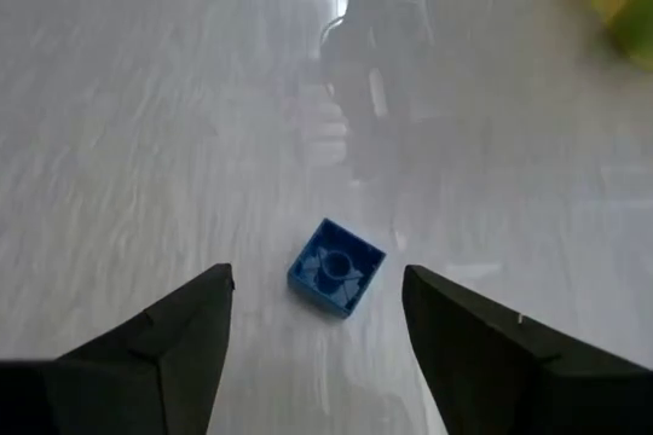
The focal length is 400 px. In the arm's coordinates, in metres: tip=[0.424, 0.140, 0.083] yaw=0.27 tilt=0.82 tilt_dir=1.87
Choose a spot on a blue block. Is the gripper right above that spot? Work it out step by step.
Blue block: pixel (334, 267)
Where the gripper would land: (309, 338)
Gap right in the image ≈ 0.012 m
Gap up in the image ≈ 0.027 m
Image right, in the arm's axes = (cos(yaw), sin(yaw)) = (cos(0.27), sin(0.27)) = (0.964, 0.267)
Image up, in the arm's axes = (-sin(yaw), cos(yaw)) = (-0.267, 0.964)
Move = gap right × image right + gap up × image up = 0.012 × (0.964, 0.267) + 0.027 × (-0.267, 0.964) = (0.004, 0.029) m
Target = tip + move = (0.424, 0.140) + (0.004, 0.029) = (0.428, 0.169) m
Distance to move = √(0.004² + 0.029²) = 0.029 m
Lined up (within 0.02 m)? 0.029 ≥ 0.02, so no
